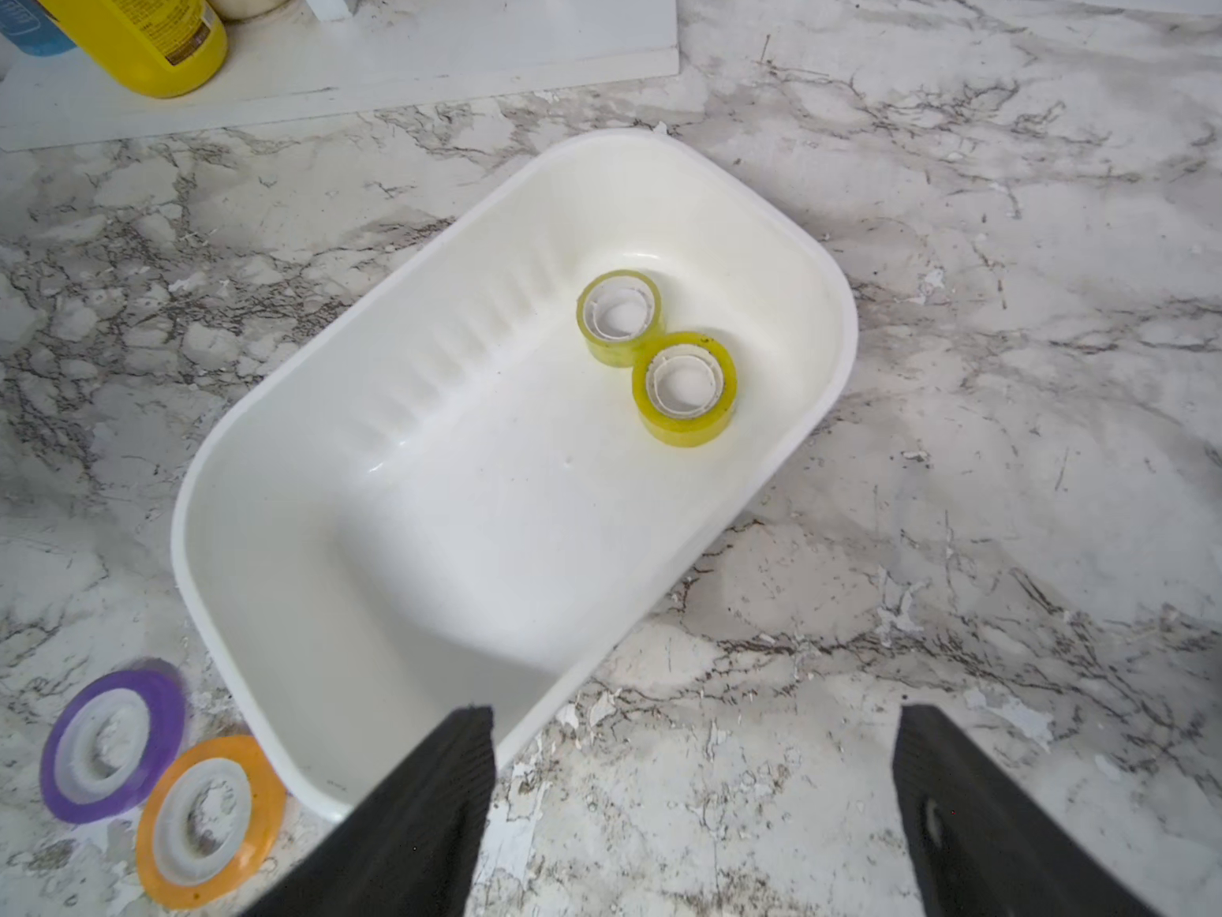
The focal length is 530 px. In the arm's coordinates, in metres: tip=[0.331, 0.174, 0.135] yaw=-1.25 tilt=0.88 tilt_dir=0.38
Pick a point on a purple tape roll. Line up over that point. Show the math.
Purple tape roll: at (132, 705)
Going straight down, the gripper lands at: (705, 713)
Gap right in the image ≈ -0.251 m
Gap up in the image ≈ 0.001 m
Image right, in the arm's axes = (cos(yaw), sin(yaw)) = (cos(-1.25), sin(-1.25)) = (0.315, -0.949)
Image up, in the arm's axes = (-sin(yaw), cos(yaw)) = (0.949, 0.315)
Move = gap right × image right + gap up × image up = -0.251 × (0.315, -0.949) + 0.001 × (0.949, 0.315) = (-0.078, 0.239) m
Goal = tip + move = (0.331, 0.174) + (-0.078, 0.239) = (0.253, 0.413) m
Length of the move = √((-0.078)² + 0.239²) = 0.251 m
Lined up before the move (within 0.02 m)? 0.251 ≥ 0.02, so no
